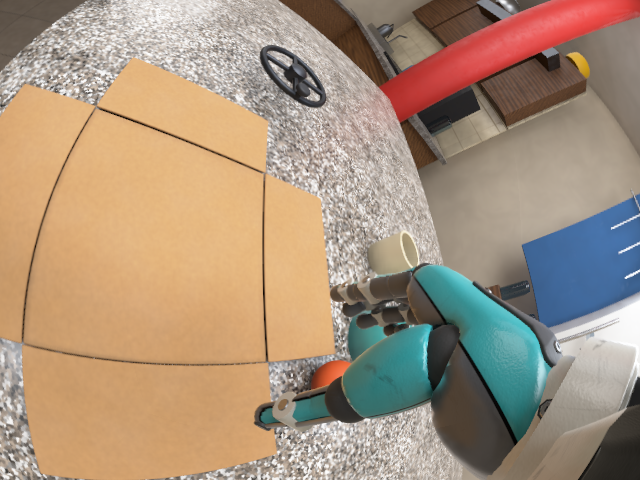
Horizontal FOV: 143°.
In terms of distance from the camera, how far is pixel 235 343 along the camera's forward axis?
211 mm

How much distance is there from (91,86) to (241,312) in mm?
300

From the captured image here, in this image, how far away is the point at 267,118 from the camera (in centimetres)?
36.4

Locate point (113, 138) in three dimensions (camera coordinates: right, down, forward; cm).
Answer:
(-19.5, -9.6, 17.3)

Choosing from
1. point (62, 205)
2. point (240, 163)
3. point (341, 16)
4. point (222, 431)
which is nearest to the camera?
point (62, 205)

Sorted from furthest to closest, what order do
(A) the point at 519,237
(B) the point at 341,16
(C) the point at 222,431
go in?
(B) the point at 341,16 → (A) the point at 519,237 → (C) the point at 222,431

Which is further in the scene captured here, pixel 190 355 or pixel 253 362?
pixel 253 362

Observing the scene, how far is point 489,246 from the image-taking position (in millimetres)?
2039

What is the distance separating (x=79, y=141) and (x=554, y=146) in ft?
9.975

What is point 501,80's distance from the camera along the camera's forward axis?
1.589 meters

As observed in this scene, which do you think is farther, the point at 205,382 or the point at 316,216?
the point at 316,216

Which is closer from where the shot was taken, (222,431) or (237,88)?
(222,431)

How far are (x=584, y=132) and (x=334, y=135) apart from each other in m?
2.842

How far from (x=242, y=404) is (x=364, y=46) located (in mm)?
3192

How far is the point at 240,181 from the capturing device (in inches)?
10.94

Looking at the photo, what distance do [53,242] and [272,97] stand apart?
39.0 centimetres

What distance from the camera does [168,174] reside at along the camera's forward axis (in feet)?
0.696

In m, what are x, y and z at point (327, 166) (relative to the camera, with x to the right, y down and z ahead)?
(0.013, -0.131, 0.444)

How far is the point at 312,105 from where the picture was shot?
0.375 metres

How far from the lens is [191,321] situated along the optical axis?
18.9 centimetres

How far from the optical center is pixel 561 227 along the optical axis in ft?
5.064

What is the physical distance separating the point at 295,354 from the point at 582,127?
3.127m

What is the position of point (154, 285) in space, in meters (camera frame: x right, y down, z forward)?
(-0.134, 0.037, 0.175)
